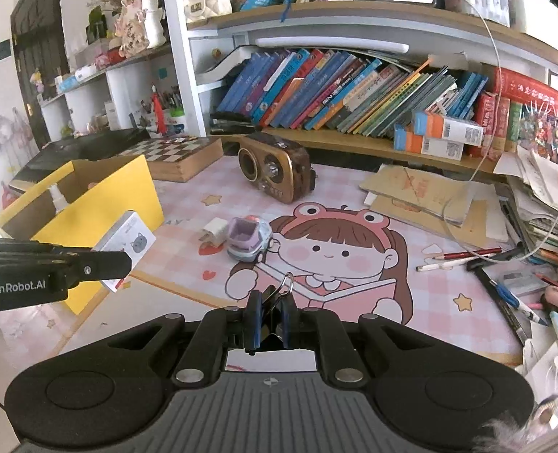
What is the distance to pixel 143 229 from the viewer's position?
0.610 ft

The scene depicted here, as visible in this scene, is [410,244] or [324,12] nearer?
[410,244]

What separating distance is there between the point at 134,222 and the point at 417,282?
0.945ft

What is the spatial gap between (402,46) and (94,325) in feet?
2.17

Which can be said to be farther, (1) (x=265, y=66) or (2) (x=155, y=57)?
(2) (x=155, y=57)

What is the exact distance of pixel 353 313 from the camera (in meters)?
0.25

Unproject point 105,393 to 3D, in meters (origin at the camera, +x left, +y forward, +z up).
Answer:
(0.037, 0.041, -0.036)

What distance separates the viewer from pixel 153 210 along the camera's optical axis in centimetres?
38.4

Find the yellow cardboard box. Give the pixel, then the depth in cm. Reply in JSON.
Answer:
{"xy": [109, 198], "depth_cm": 30.0}

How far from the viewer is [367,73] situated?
464 millimetres

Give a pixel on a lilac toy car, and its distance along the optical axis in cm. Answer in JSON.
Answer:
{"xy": [248, 241], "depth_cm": 30.4}

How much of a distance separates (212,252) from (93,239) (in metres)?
0.16

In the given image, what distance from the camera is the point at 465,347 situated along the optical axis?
19.9 cm

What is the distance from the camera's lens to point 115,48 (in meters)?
0.60

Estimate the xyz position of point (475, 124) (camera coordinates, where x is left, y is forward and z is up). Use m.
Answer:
(-0.382, 0.395, 0.199)

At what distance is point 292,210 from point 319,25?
1.548 feet

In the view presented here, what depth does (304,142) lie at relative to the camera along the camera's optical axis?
55.6 centimetres

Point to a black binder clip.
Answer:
[275,296]

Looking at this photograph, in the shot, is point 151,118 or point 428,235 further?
point 151,118

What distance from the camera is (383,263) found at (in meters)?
0.30
